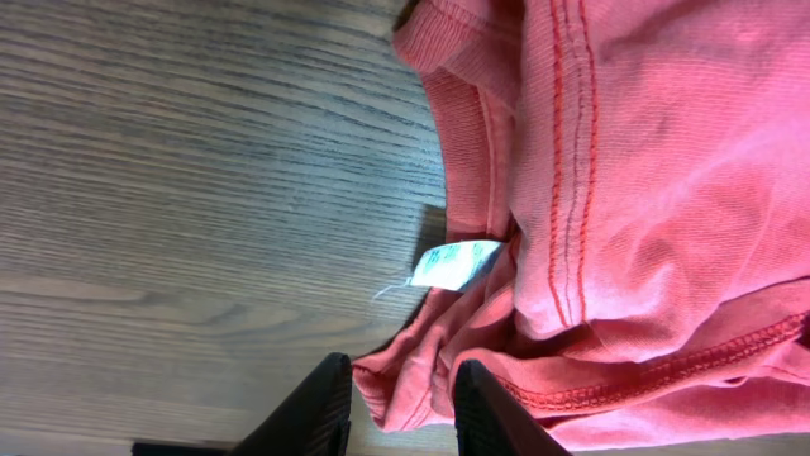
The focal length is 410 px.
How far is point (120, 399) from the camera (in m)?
0.262
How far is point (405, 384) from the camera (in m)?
0.198
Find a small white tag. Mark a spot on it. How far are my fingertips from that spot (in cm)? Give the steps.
Where the fingertips would meet: at (402, 374), depth: about 9.5 cm
Small white tag: at (451, 265), depth: about 15.6 cm
Forward = object depth - fingertip depth = 15.6 - 9.5 = 6.1 cm
Right of the fingertips: about 1.8 cm
Down from the fingertips: about -2.0 cm
Distance = sqrt(forward^2 + right^2 + down^2) = sqrt(6.1^2 + 1.8^2 + (-2.0)^2) = 6.7 cm
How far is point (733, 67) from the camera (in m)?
0.088
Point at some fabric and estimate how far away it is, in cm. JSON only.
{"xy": [620, 107], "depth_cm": 9.1}
